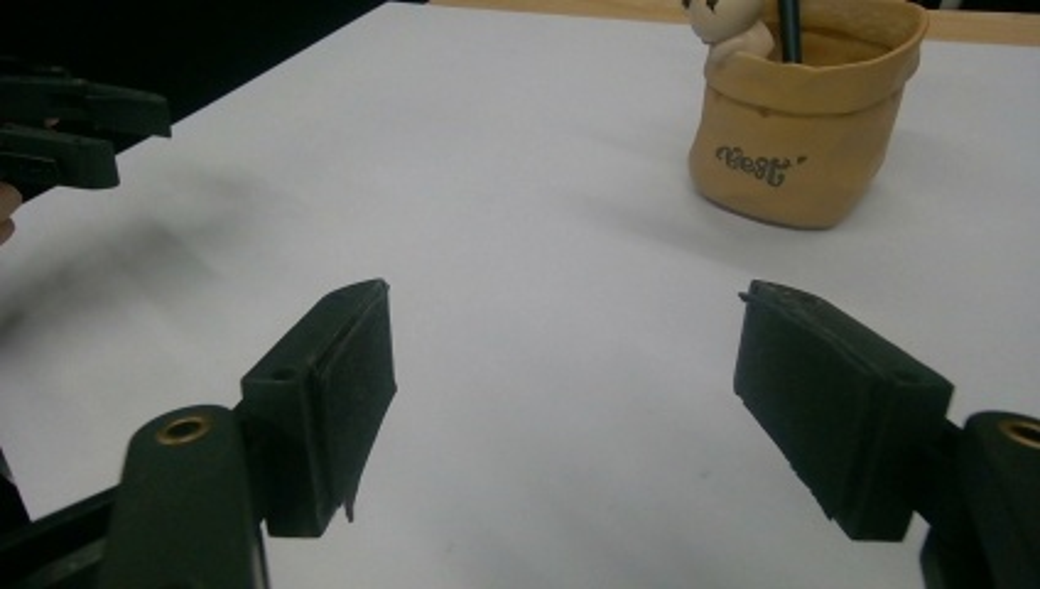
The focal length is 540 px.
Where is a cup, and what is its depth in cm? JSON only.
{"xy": [788, 148], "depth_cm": 21.4}
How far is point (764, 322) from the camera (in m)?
0.093
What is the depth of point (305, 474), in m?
0.069
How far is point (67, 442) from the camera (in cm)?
24.8
